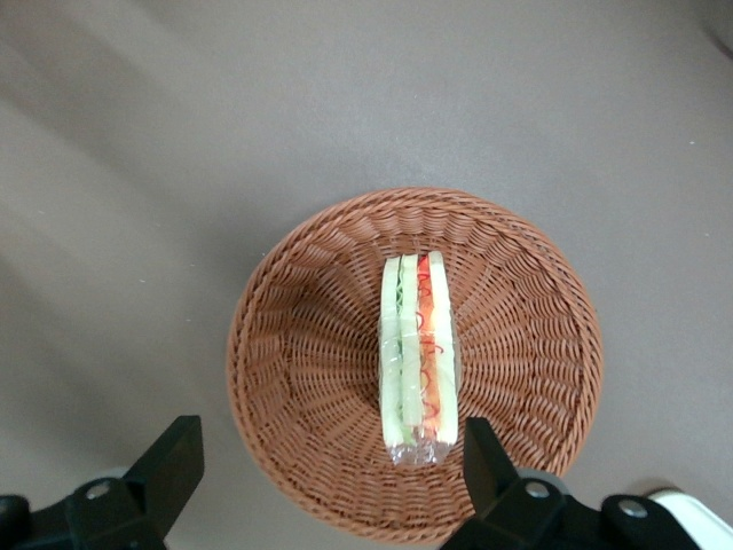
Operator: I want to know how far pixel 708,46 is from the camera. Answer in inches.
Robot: The camera is 14.0 in from pixel 708,46.
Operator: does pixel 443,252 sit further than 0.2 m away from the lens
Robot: Yes.
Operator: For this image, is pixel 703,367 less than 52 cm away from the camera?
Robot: Yes.
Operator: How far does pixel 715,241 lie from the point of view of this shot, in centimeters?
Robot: 38.1 cm from the camera.
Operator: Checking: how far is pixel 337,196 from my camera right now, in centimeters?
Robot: 38.0 cm or so.
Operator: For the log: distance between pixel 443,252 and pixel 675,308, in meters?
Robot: Looks like 0.216 m.
